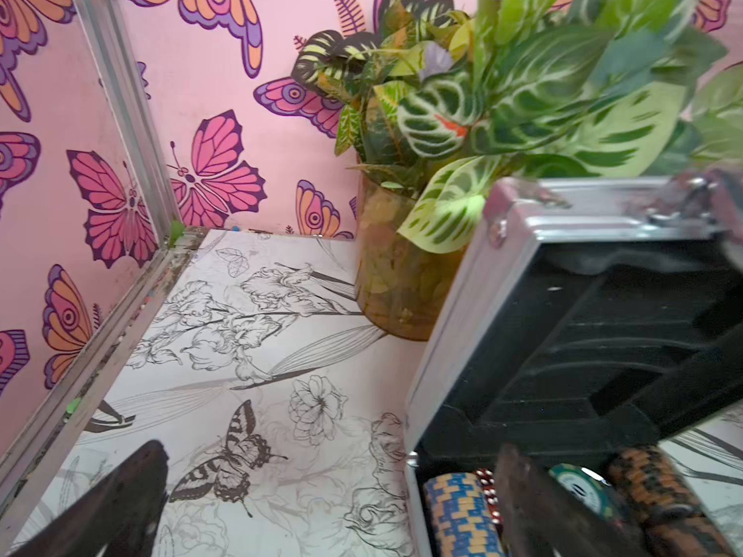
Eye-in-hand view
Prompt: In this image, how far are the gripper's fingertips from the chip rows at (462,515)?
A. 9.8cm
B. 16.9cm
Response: B

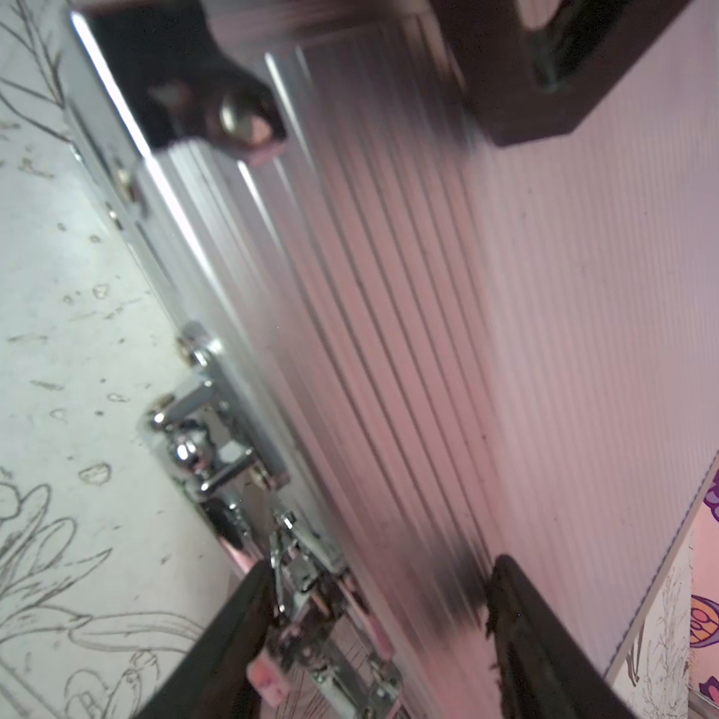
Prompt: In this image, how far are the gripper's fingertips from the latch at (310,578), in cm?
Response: 1.8cm

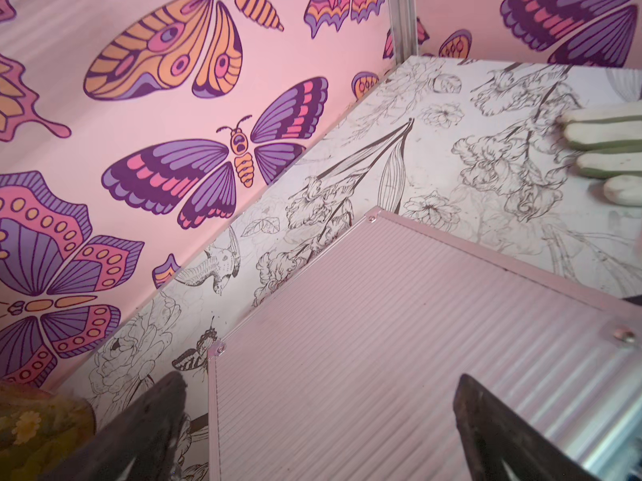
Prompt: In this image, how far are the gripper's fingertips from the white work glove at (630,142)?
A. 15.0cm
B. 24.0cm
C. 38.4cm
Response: C

